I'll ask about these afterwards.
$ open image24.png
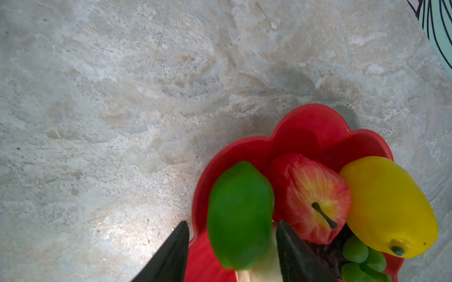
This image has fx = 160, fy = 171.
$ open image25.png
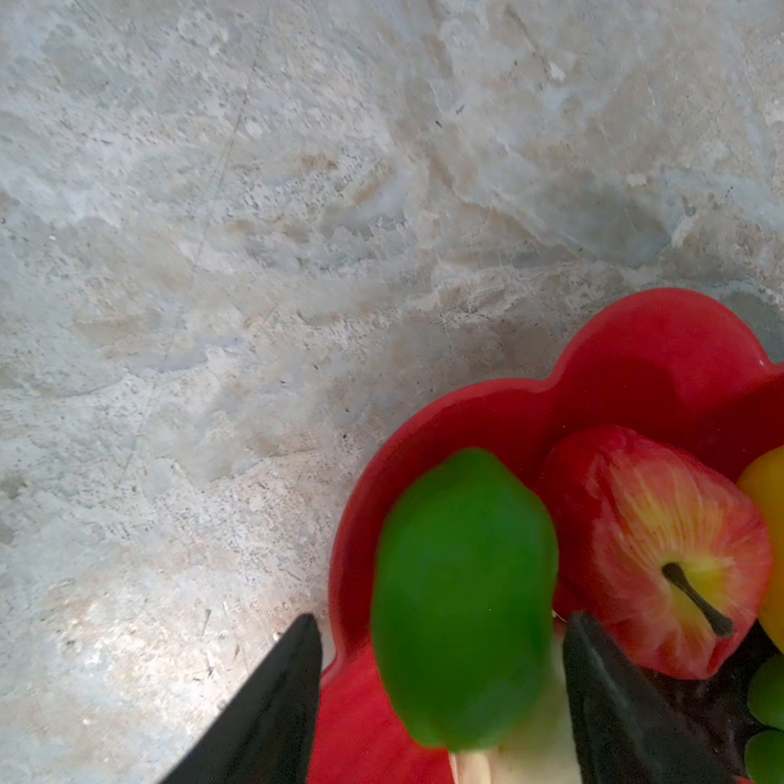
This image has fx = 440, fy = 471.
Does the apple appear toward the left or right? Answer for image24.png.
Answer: Right
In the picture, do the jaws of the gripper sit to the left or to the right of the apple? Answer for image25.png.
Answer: Left
